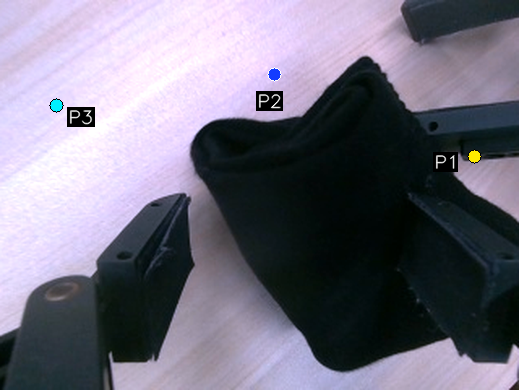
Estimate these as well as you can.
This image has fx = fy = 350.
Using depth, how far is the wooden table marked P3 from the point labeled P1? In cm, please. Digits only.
13.5
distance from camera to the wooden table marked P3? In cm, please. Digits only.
11.2
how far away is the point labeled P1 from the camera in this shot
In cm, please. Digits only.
11.1
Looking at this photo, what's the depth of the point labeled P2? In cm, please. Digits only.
12.9
